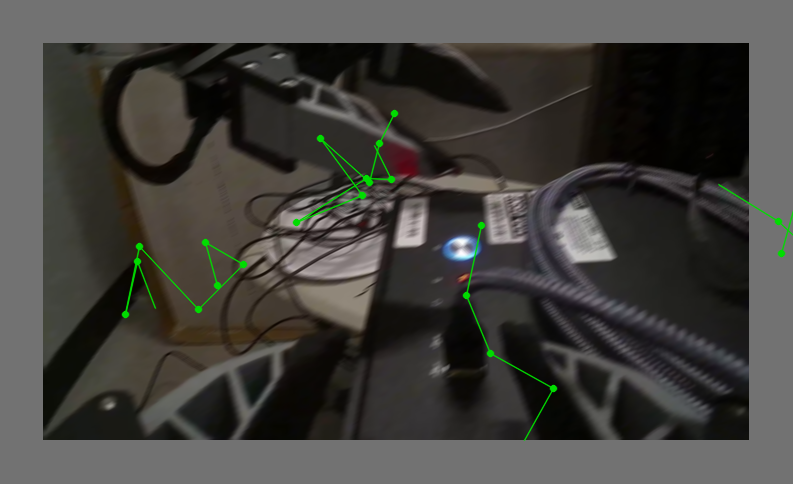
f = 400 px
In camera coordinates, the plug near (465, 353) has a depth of 0.152 m.
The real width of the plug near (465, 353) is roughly 0.017 m.
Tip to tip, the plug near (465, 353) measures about 0.028 m.
